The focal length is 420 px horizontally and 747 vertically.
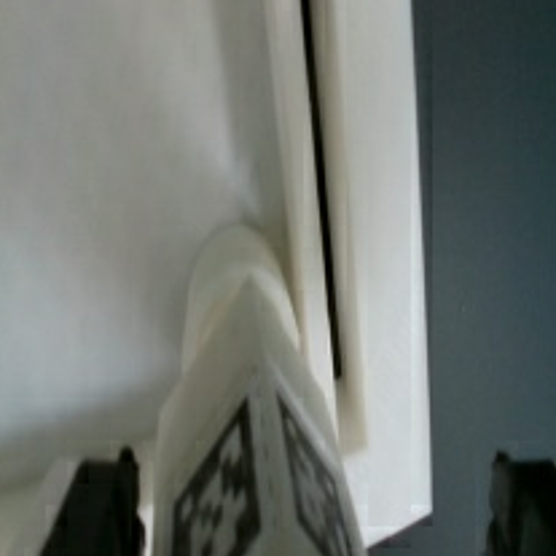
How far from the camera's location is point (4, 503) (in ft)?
0.455

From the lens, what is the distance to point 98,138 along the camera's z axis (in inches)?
5.06

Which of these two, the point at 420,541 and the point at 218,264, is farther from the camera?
the point at 420,541

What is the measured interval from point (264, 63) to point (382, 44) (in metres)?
0.038

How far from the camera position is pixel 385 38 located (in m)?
0.111

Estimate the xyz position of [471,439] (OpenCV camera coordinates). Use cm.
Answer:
(7.7, 3.6, 16.9)

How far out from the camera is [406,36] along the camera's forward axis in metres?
0.112

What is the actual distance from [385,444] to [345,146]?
54mm

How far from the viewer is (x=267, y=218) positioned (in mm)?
139

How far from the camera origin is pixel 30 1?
120 mm

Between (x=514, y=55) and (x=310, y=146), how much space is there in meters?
0.084

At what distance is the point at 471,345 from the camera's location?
0.162 metres

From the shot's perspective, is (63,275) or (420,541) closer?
(63,275)

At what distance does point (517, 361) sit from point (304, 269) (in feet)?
0.331

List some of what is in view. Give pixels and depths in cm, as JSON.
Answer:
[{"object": "leg", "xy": [243, 345], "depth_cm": 8.6}]

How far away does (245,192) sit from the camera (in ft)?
0.450

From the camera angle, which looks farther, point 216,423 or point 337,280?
point 337,280

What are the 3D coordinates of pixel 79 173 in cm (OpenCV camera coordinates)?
(-6.0, -1.8, 12.9)
